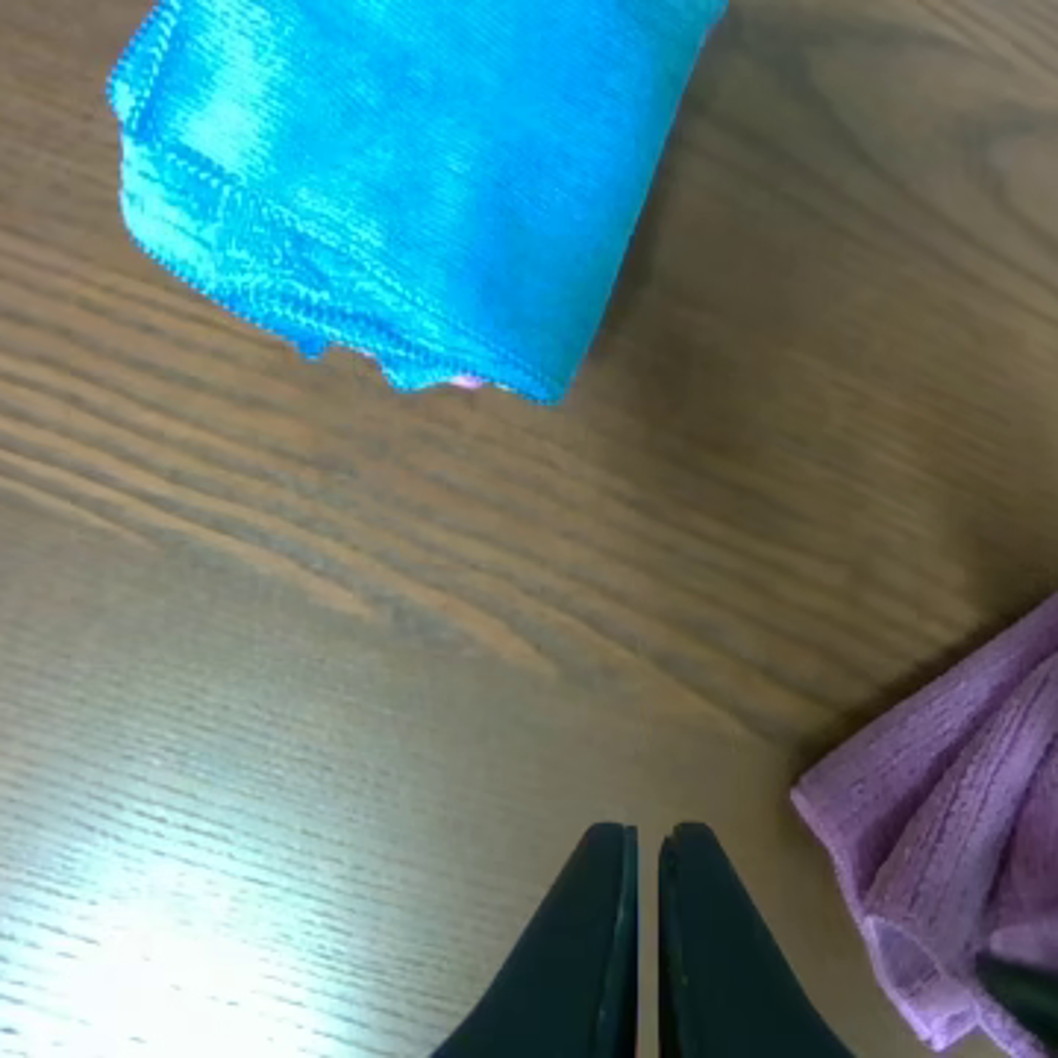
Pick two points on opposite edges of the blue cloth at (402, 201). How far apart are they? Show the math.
Actual span ≈ 13.7 cm
Edge pixels: (121, 201), (642, 201)
Apparent span = 642 - 121 = 521 px
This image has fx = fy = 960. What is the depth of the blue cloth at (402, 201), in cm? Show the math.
Depth = focal length · actual span / apparent span = 960 · 13.7 / 521 = 25.2 cm
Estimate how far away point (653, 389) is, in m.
0.346
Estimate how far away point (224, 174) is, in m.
0.226
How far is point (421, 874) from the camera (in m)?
0.316
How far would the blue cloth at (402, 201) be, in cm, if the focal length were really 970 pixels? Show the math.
Depth = focal length · actual span / apparent span = 970 · 13.7 / 521 = 25.5 cm
